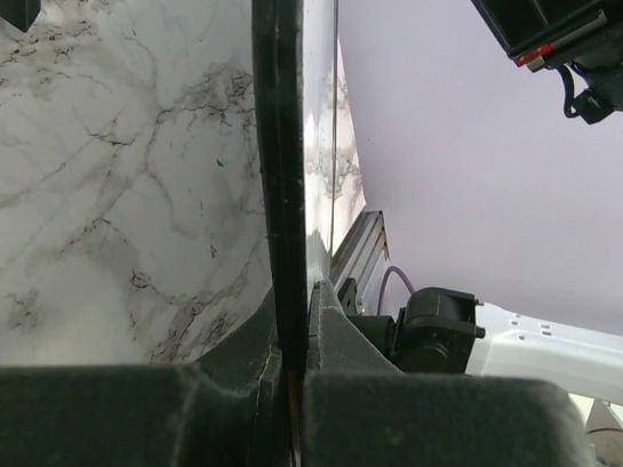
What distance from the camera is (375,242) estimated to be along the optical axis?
0.71m

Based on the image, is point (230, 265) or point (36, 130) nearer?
point (36, 130)

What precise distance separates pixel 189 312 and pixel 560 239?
0.61 meters

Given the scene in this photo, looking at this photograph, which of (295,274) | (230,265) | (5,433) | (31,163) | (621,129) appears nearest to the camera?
(5,433)

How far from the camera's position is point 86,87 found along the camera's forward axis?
7.99 inches

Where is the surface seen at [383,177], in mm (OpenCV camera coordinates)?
(115, -90, 715)

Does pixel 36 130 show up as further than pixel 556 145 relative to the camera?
No

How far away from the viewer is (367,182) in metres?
0.73

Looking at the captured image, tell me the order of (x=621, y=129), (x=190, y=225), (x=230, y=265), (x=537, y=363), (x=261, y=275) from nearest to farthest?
(x=190, y=225)
(x=230, y=265)
(x=261, y=275)
(x=537, y=363)
(x=621, y=129)

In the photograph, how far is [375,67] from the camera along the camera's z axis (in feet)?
2.14

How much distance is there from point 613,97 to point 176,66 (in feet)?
0.96

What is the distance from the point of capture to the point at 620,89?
294mm

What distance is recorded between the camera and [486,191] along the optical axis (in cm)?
67.6

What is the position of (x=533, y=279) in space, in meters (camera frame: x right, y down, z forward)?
(0.359, 0.074, 0.712)

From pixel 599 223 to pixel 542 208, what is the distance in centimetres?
8.3

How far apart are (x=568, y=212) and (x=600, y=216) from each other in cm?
4.3

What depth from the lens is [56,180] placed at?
0.19 metres

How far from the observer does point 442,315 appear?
42.7cm

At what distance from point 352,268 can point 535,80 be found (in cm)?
35.7

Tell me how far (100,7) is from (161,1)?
52 millimetres

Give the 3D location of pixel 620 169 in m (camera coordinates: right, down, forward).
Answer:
(0.432, -0.090, 0.609)

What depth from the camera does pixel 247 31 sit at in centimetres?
35.3

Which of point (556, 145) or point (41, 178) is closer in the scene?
point (41, 178)
